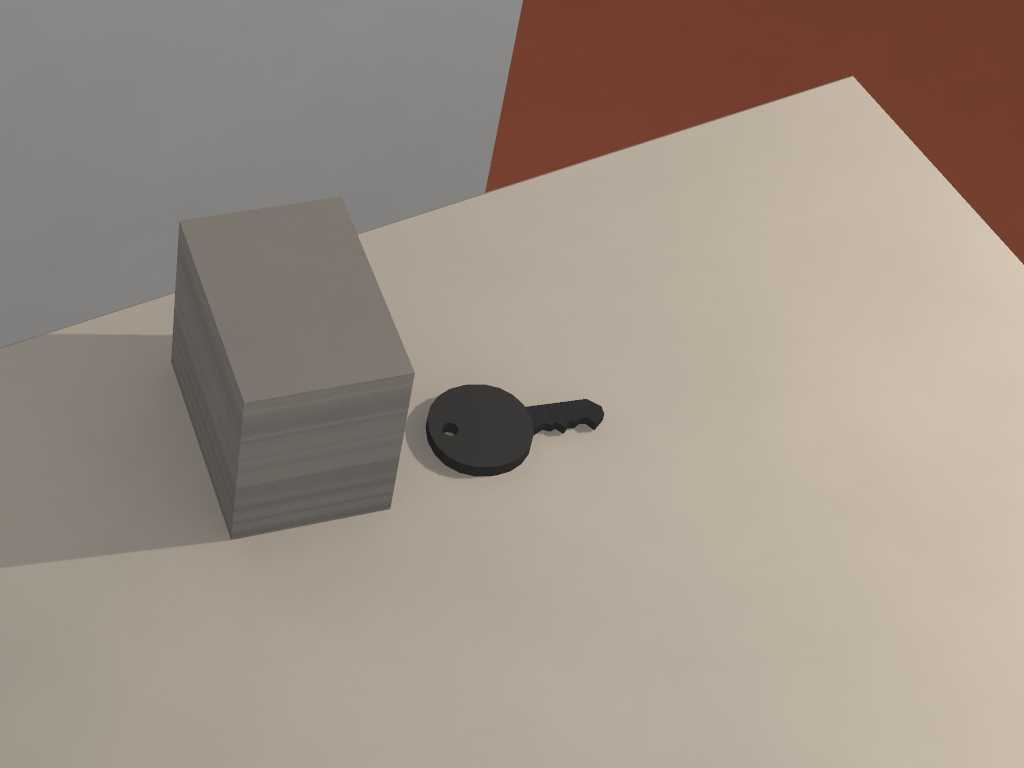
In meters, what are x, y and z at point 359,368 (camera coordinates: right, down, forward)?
(-0.033, -0.003, 0.515)

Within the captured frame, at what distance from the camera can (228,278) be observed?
1.725 feet

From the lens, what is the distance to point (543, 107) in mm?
1922

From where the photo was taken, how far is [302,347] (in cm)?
51.6

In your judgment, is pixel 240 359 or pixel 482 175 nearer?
pixel 240 359

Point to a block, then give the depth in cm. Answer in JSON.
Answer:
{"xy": [288, 366], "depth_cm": 51.2}

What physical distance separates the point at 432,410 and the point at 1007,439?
148mm

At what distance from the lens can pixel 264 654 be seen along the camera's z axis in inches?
20.57

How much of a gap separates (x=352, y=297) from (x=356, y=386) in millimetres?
25

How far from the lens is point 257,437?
51.5 cm

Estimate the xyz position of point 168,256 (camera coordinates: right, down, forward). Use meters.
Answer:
(-0.126, -0.047, 0.860)

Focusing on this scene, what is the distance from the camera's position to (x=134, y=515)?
0.54m

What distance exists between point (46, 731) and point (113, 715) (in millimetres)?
15

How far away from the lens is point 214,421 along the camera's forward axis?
1.759ft

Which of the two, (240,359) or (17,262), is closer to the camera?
(240,359)

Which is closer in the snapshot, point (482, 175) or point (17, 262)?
point (17, 262)

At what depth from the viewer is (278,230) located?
53.8 cm
